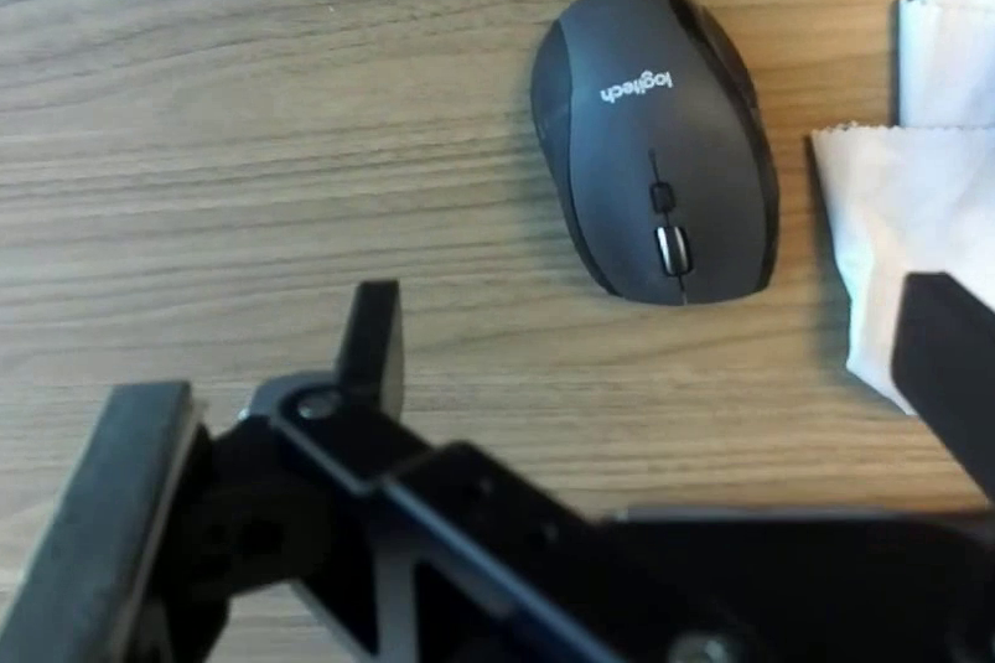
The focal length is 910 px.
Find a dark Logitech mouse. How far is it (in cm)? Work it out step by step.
Position in the image: (646, 107)
Edge pixels: (551, 173), (759, 118)
Size in pixels = sqrt((759 - 551)^2 + (173 - 118)^2) = 215 px
Actual size ≈ 6.2 cm
Depth = focal length * actual size / size in pixels = 910 * 6.2 / 215 = 26.2 cm
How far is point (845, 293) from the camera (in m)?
0.300
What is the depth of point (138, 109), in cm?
32.6
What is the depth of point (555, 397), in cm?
32.1
